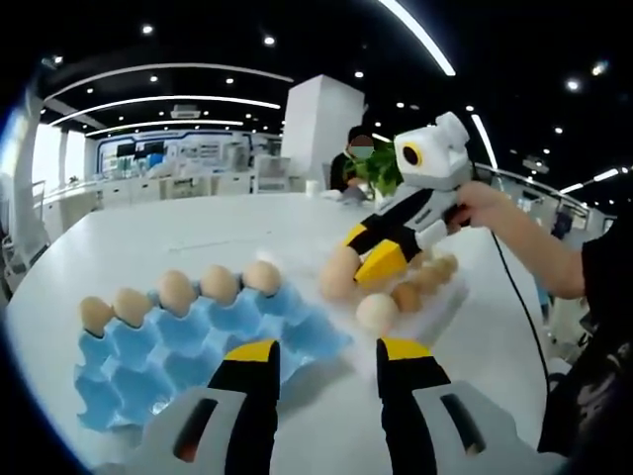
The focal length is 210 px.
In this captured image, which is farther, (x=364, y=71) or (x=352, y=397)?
(x=364, y=71)

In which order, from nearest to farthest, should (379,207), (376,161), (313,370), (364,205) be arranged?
(313,370)
(379,207)
(376,161)
(364,205)

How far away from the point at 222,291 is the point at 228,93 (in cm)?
530.4

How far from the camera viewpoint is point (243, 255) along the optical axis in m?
0.353

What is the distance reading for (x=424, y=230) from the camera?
172 millimetres

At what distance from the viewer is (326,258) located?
1.010ft

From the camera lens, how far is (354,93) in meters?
3.157

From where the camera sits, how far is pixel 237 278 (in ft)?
0.723

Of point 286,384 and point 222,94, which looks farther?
point 222,94

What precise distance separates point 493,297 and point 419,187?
272 millimetres

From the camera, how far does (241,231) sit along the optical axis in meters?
0.469

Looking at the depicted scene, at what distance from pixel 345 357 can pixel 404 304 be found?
0.269 feet

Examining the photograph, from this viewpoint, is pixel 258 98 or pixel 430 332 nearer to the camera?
pixel 430 332

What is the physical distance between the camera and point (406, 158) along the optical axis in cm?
19.9

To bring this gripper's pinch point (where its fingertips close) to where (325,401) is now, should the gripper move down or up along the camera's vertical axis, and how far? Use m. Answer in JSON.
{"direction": "down", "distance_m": 0.073}

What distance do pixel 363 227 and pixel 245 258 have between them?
214mm

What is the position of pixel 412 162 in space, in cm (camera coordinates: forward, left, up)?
(19.4, -9.3, 8.3)

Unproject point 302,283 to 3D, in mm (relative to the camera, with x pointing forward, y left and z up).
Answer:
(231, 24, -46)

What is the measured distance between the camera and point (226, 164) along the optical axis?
119.29 inches

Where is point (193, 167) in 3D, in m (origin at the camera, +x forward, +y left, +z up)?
(2.477, 1.879, 1.077)

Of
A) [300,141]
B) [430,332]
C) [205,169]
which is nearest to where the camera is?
[430,332]

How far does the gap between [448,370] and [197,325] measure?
240mm

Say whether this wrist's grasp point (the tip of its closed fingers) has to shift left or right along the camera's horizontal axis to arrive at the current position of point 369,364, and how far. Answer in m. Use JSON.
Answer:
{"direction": "right", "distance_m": 0.040}

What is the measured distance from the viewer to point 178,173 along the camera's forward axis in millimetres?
2190

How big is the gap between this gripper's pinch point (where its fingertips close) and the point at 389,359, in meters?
0.056

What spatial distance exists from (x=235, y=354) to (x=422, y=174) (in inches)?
8.69

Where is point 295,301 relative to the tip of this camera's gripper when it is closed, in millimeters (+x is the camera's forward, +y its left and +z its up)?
(82, 26, -9)
